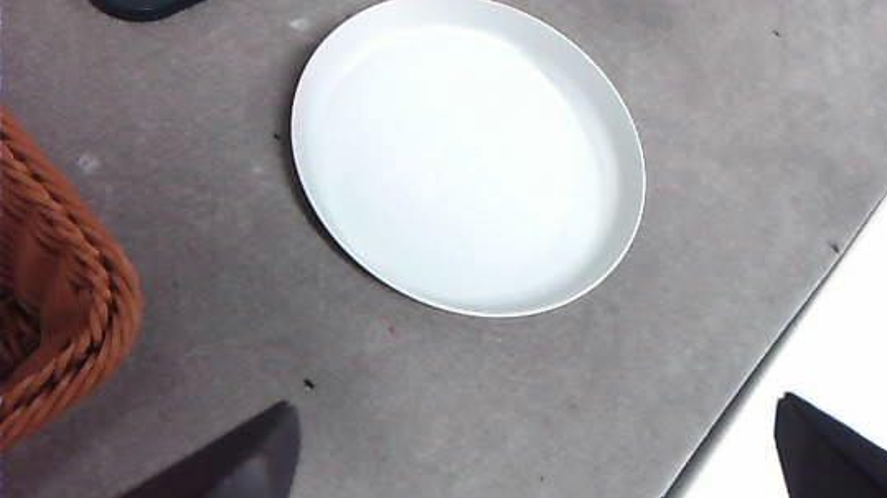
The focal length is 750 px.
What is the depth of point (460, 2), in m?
0.417
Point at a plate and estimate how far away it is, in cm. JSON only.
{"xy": [465, 152], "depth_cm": 39.6}
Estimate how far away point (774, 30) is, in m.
0.528
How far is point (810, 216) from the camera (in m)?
0.470
